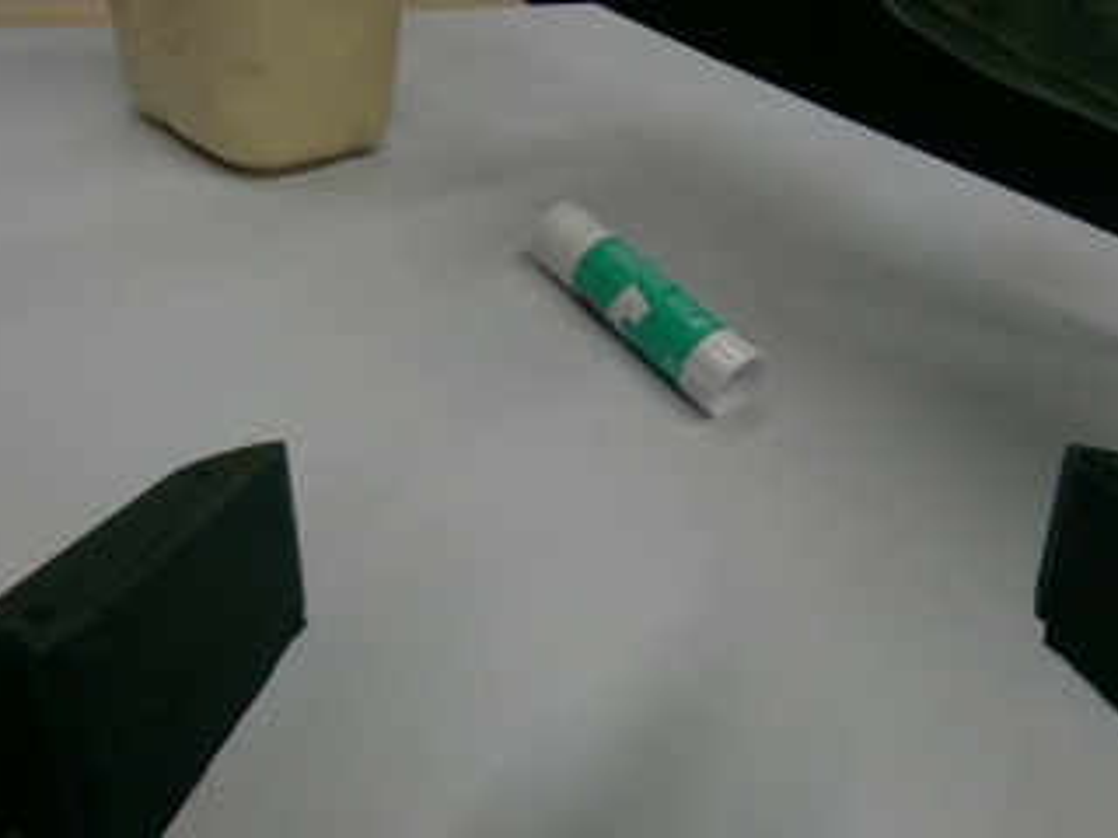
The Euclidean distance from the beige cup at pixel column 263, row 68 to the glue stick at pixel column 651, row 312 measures 15.7 centimetres.
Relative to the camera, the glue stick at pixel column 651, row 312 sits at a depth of 24.8 centimetres.
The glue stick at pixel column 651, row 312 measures 2.4 centimetres across.
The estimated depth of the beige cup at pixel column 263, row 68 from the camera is 25.8 centimetres.
